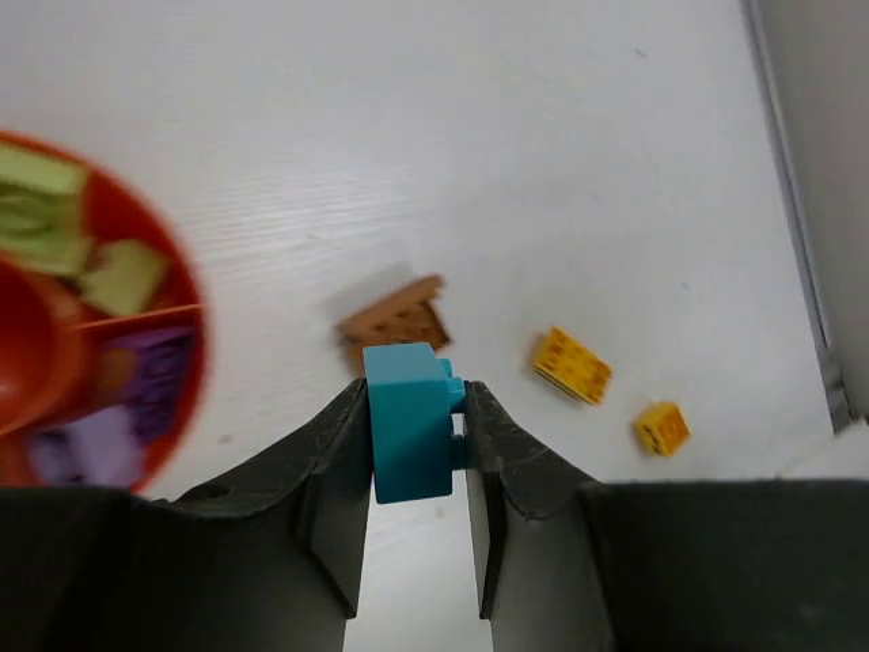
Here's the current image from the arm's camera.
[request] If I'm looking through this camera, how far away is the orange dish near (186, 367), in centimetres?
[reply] around 22.4 centimetres
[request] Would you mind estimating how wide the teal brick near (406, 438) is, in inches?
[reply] around 0.8 inches
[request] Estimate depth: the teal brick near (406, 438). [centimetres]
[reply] around 12.6 centimetres
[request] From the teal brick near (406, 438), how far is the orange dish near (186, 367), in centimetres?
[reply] around 14.0 centimetres
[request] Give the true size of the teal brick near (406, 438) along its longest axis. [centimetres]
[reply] around 4.2 centimetres
